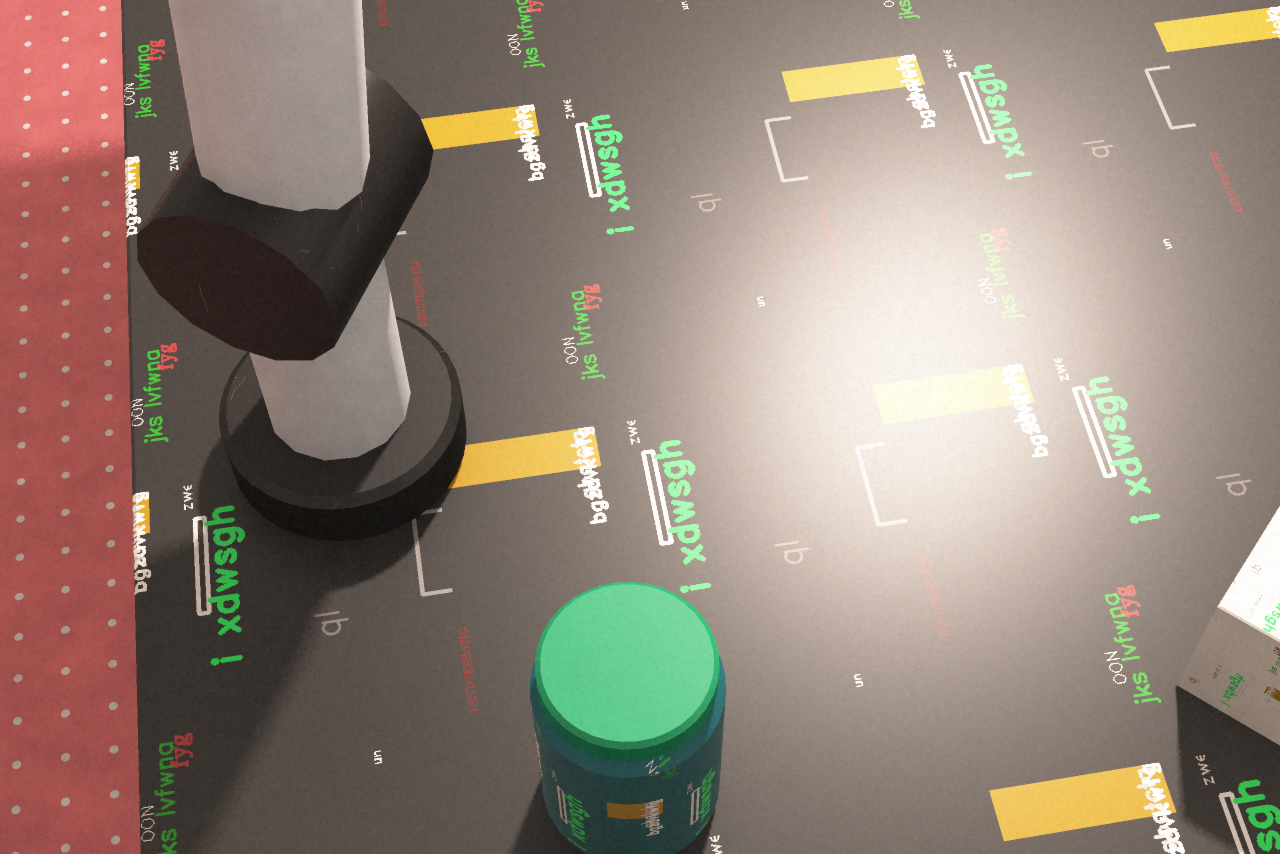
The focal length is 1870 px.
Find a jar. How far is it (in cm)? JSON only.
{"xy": [629, 720], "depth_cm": 64.7}
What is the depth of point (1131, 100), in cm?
95.7
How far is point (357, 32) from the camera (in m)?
0.619
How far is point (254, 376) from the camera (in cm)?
82.4
